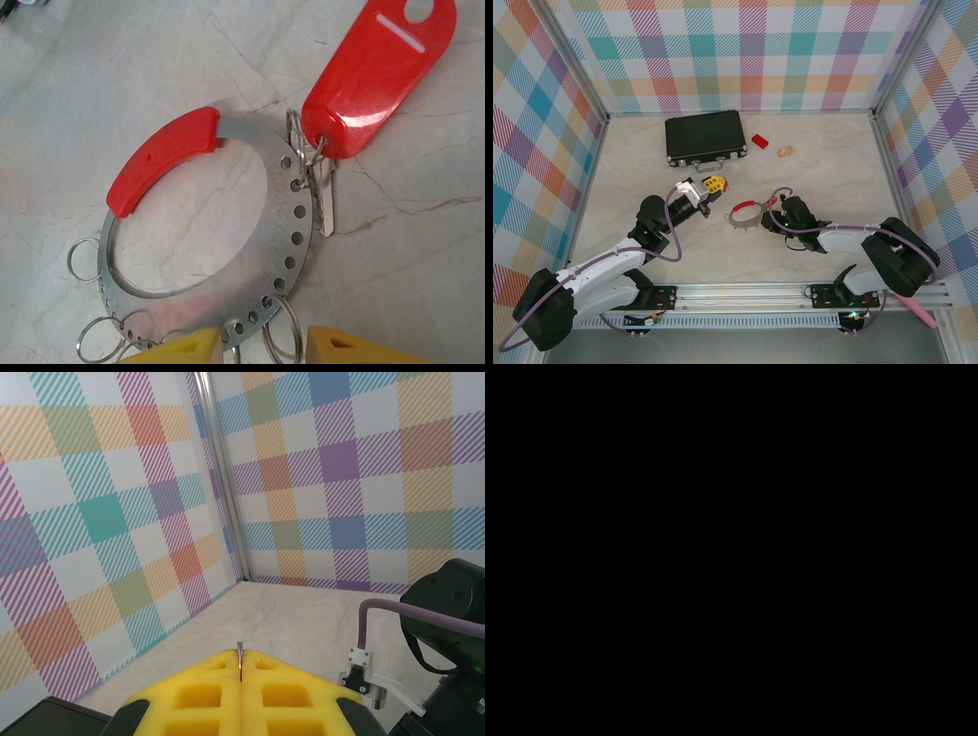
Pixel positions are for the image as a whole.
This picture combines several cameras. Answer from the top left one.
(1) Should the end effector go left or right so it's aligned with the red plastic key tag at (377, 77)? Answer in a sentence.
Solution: The lateral correction needed for the red plastic key tag at (377, 77) is to the right.
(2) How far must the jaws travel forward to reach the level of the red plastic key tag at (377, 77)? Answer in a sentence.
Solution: The gripper's remaining advance to be level with the red plastic key tag at (377, 77) is 1.0 inches.
